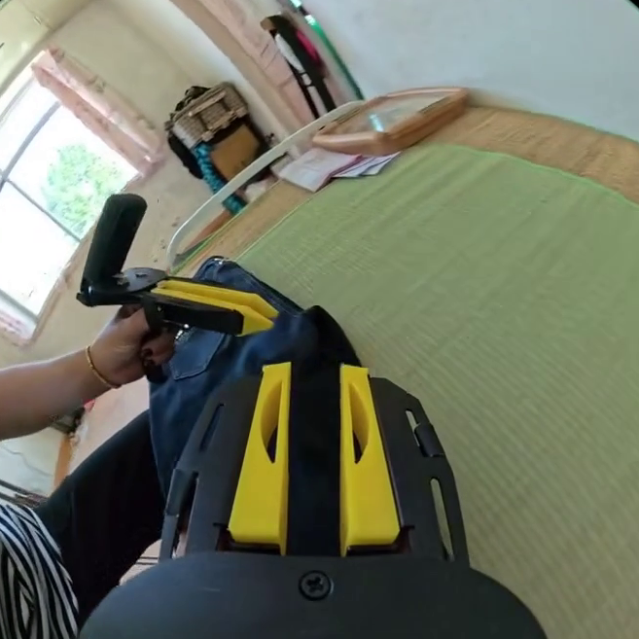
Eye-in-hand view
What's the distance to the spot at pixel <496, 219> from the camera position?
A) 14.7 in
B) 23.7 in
A) 14.7 in
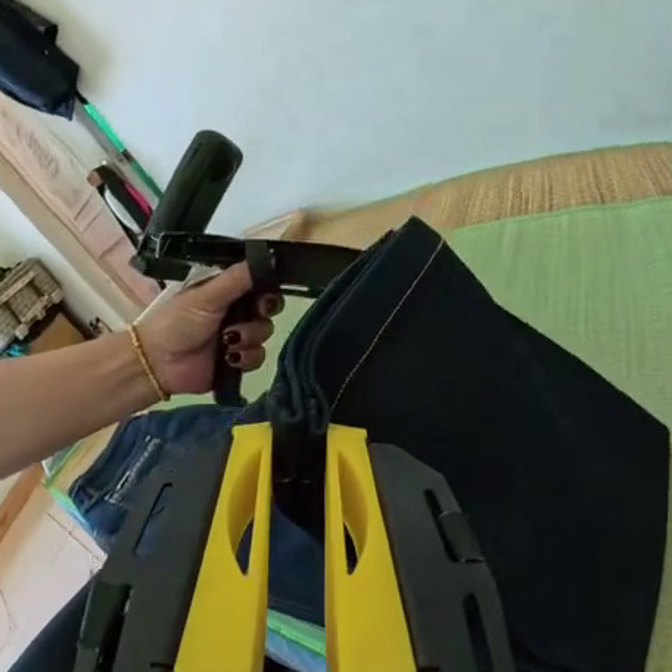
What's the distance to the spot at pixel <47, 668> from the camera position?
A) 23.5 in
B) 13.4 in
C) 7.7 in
B) 13.4 in
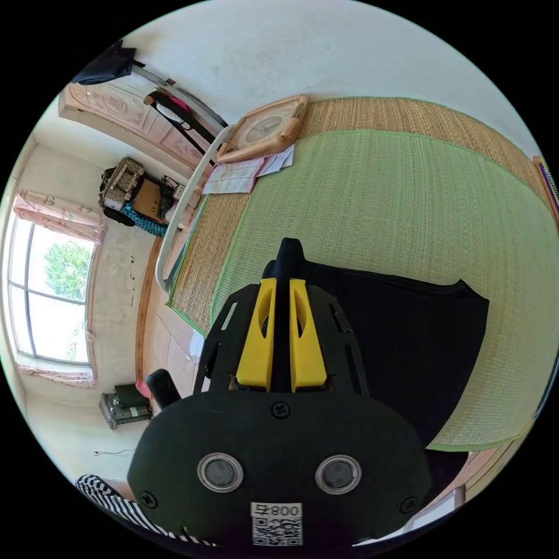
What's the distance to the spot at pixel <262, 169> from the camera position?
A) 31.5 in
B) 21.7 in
B) 21.7 in
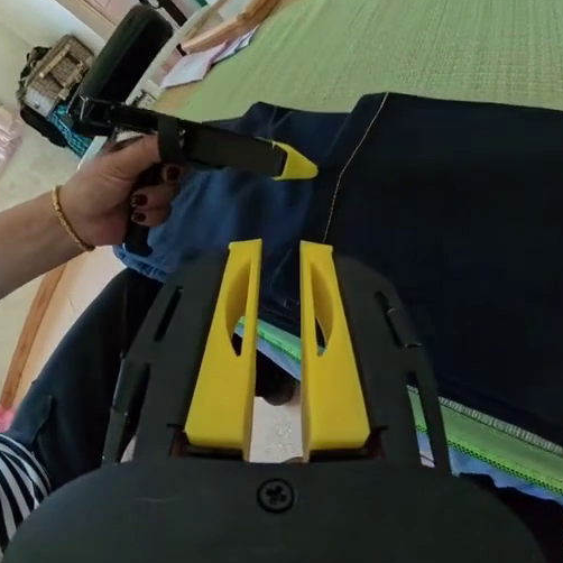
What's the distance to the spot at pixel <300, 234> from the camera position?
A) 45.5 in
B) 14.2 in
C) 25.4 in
B) 14.2 in
